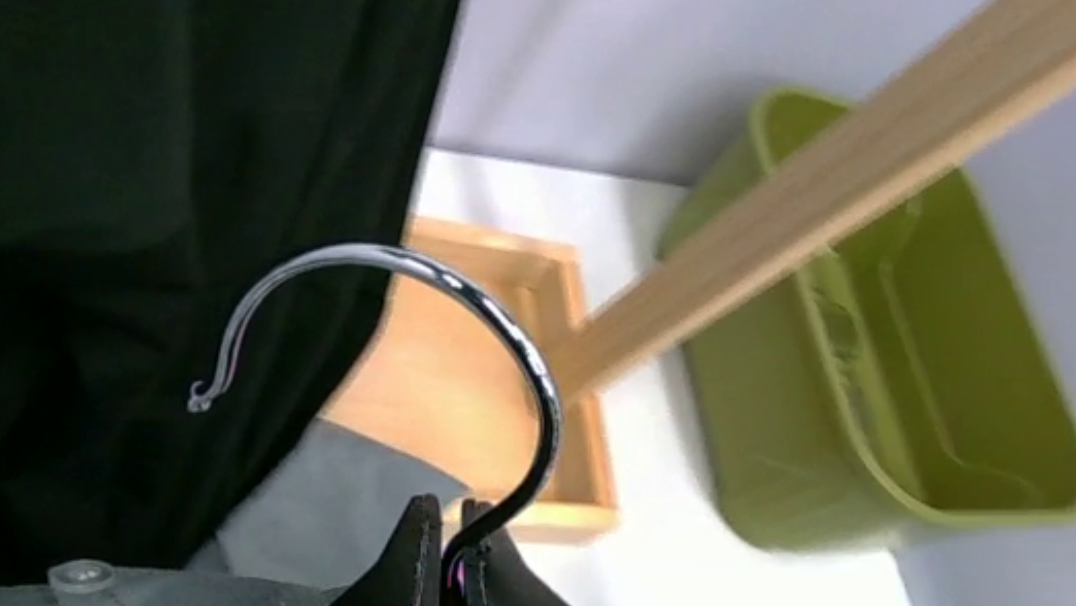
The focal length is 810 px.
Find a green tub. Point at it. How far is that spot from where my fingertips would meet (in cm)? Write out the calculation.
Where the fingertips would meet: at (460, 522), depth ≈ 14.9 cm
Green tub: at (883, 405), depth ≈ 79.7 cm
Forward = object depth - fingertip depth = 79.7 - 14.9 = 64.8 cm
Right of the fingertips ≈ 41.3 cm
Down from the fingertips ≈ -3.2 cm
Distance = √(forward² + right² + down²) = √(64.8² + 41.3² + (-3.2)²) = 76.9 cm
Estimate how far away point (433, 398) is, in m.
0.61
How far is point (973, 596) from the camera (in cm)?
74.6
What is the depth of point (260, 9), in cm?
22.0
